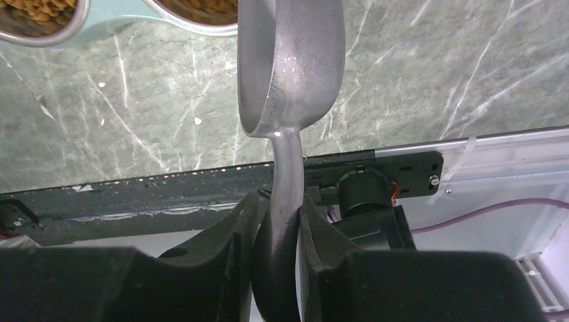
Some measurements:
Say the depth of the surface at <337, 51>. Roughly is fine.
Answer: ~12 cm
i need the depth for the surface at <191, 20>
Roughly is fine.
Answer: ~22 cm
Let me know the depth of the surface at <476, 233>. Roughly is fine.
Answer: ~45 cm
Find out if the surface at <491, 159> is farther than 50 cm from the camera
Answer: no
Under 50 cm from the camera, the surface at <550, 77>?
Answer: yes
